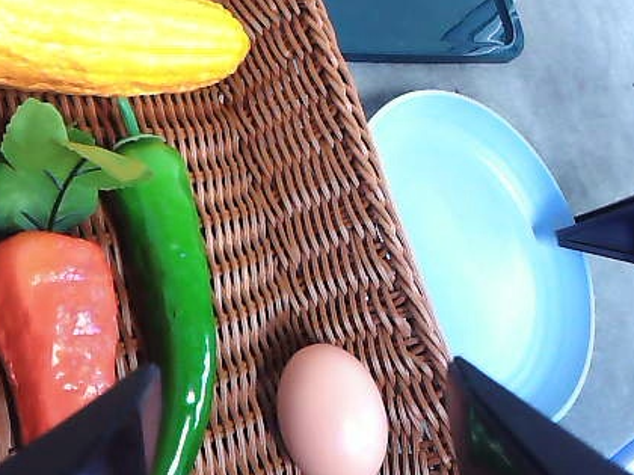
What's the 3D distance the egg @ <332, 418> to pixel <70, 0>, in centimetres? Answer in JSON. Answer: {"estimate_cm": 18.6}
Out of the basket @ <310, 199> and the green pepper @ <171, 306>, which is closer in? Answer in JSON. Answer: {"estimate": "green pepper"}
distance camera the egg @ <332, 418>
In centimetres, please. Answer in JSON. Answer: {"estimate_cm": 27.7}
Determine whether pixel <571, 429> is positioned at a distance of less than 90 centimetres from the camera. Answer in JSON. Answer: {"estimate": true}
